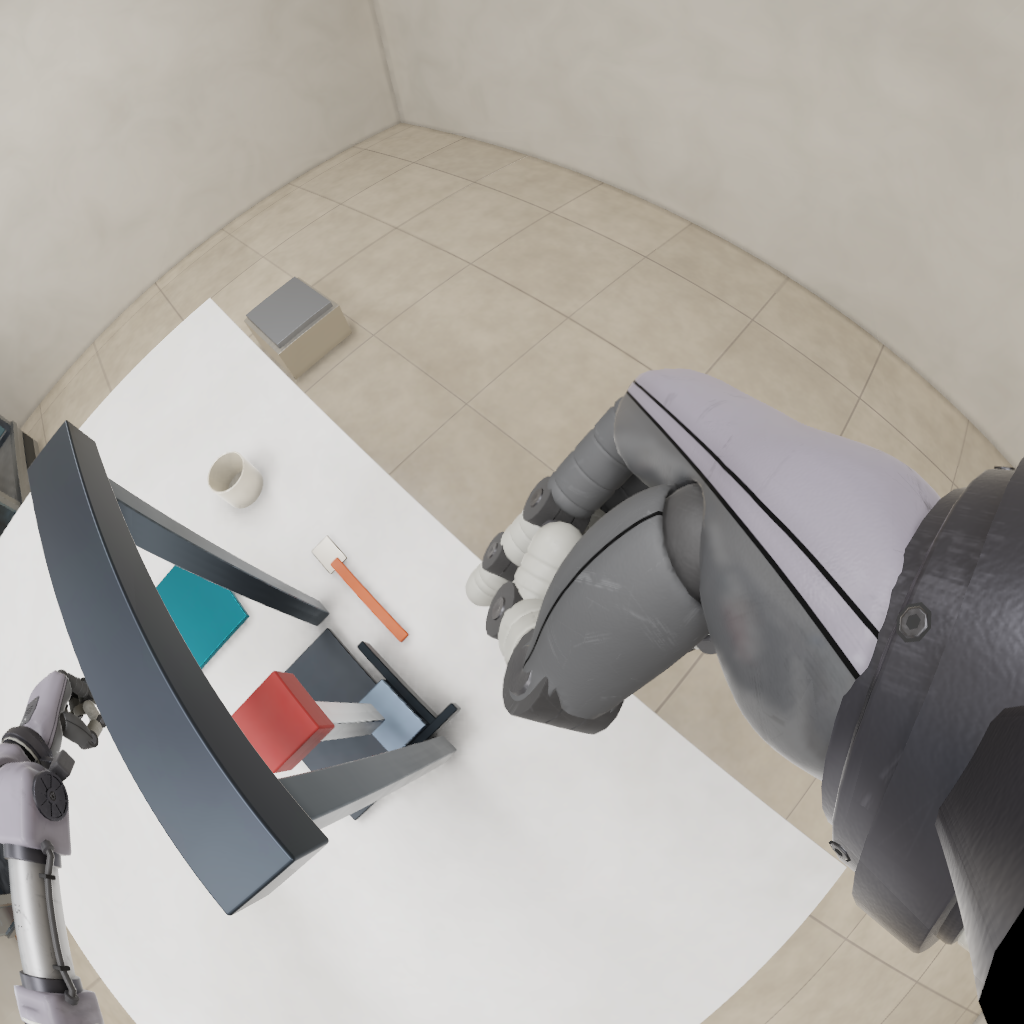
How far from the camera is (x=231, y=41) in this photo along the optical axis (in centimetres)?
157.7

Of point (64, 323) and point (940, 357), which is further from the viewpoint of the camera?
point (64, 323)

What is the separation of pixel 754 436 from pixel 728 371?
1984 millimetres

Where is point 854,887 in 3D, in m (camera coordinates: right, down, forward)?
(0.037, 0.041, 0.032)

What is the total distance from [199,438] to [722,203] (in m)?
2.473

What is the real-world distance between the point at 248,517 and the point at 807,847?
0.988 m

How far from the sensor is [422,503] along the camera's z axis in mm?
1642

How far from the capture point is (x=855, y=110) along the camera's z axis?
42.42 inches

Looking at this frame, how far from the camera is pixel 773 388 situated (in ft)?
5.693

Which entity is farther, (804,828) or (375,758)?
(804,828)

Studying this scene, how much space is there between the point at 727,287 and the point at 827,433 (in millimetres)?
2380

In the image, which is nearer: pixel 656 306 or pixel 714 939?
pixel 714 939

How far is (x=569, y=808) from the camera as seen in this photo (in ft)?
1.735

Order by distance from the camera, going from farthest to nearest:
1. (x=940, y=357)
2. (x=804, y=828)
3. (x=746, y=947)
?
(x=940, y=357) > (x=804, y=828) > (x=746, y=947)

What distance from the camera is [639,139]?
76.80 inches

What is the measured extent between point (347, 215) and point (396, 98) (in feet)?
4.936

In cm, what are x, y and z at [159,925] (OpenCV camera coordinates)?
(-59.8, 70.2, 44.4)

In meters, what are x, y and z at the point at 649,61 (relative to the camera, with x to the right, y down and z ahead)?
(0.647, -2.119, 1.510)

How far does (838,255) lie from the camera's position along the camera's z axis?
1677mm

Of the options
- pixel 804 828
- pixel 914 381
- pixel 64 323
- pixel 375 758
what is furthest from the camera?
pixel 64 323

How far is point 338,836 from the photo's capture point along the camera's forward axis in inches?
20.65

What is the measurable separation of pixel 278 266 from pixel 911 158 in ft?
10.238

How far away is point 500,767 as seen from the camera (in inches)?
21.88
